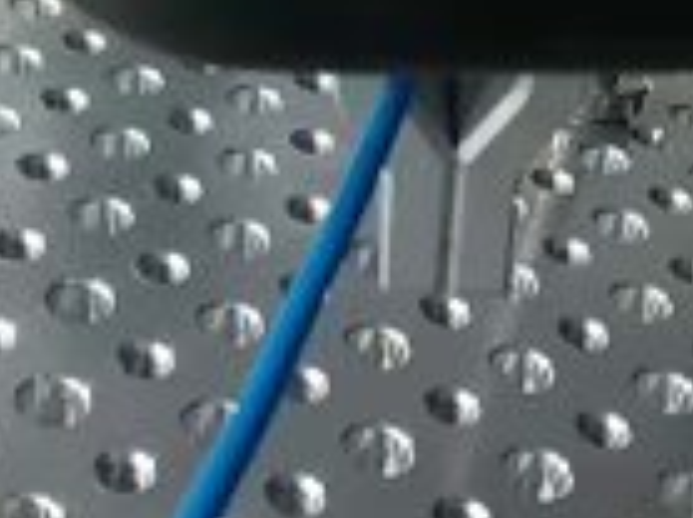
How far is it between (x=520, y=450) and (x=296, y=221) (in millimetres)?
52

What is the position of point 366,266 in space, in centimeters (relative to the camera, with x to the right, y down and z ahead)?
(0.3, 0.1, 21.7)

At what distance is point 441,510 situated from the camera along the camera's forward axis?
0.183 metres

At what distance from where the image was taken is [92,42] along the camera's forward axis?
0.846 ft

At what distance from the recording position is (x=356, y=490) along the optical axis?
7.12 inches

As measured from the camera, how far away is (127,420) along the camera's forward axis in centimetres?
18.3

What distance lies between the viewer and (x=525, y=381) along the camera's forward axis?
8.16 inches

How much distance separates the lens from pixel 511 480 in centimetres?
18.8

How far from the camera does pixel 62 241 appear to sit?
209 mm

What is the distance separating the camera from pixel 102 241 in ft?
0.691

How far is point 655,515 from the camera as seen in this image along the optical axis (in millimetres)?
187

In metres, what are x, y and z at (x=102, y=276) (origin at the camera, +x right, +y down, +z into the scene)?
(-0.033, 0.002, 0.204)

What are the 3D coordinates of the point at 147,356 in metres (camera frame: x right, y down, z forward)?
(-0.026, 0.012, 0.195)
